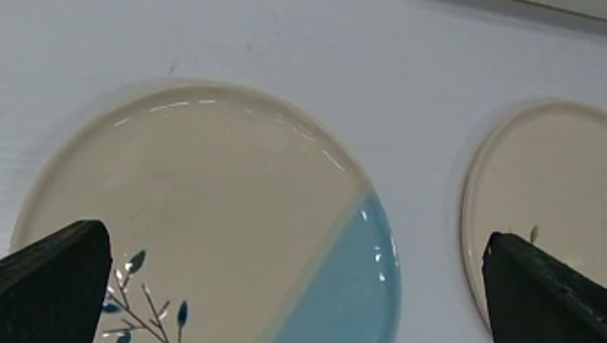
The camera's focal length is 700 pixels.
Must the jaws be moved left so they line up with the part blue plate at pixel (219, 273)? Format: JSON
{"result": true}
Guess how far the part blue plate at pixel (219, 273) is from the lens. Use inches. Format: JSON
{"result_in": 14.3}
